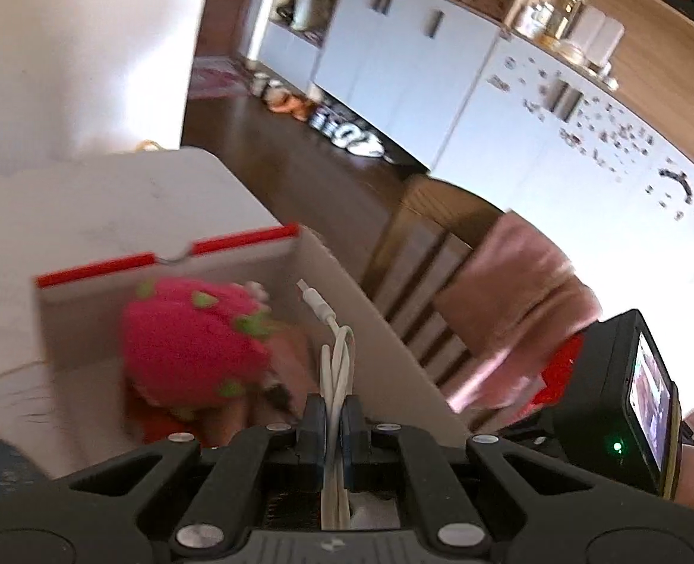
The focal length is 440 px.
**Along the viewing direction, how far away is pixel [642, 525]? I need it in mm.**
53 mm.

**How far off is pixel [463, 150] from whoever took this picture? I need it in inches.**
84.7 in.

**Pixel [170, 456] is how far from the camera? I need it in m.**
0.082 m.

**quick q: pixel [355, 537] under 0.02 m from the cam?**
No.

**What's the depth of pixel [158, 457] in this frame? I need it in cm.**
8.2 cm.

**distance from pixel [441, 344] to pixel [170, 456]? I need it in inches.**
27.0 in.

